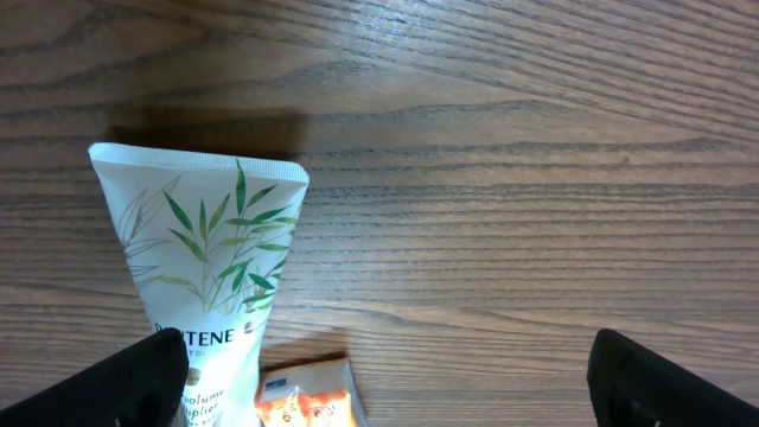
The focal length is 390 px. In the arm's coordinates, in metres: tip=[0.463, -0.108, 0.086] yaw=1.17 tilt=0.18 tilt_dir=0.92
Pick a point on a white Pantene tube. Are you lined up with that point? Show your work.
White Pantene tube: at (204, 208)
Where the gripper would land: (345, 193)
Gap right in the picture: about -0.054 m
Gap up in the picture: about 0.009 m (measured in the arm's xy plane; from this camera angle, the point appears below the landing spot)
Picture right, in the arm's axes = (cos(yaw), sin(yaw)) = (cos(1.17), sin(1.17)) = (0.390, 0.921)
Picture up, in the arm's axes = (-sin(yaw), cos(yaw)) = (-0.921, 0.390)
Move = gap right * picture right + gap up * picture up = -0.054 * (0.390, 0.921) + 0.009 * (-0.921, 0.390) = (-0.029, -0.046) m
Target = tip + move = (0.463, -0.108) + (-0.029, -0.046) = (0.434, -0.154) m
Length of the move = sqrt((-0.029)^2 + (-0.046)^2) = 0.054 m
Lined up (within 0.02 m)? 0.054 >= 0.02, so no
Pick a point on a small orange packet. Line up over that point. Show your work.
Small orange packet: at (306, 397)
Where the gripper would land: (345, 193)
Gap right in the picture: about -0.026 m
Gap up in the picture: about -0.108 m
Picture right, in the arm's axes = (cos(yaw), sin(yaw)) = (cos(1.17), sin(1.17)) = (0.390, 0.921)
Picture up, in the arm's axes = (-sin(yaw), cos(yaw)) = (-0.921, 0.390)
Move = gap right * picture right + gap up * picture up = -0.026 * (0.390, 0.921) + (-0.108) * (-0.921, 0.390) = (0.089, -0.066) m
Target = tip + move = (0.463, -0.108) + (0.089, -0.066) = (0.552, -0.174) m
Length of the move = sqrt(0.089^2 + (-0.066)^2) = 0.111 m
Lined up before moving (within 0.02 m)? 0.111 >= 0.02, so no
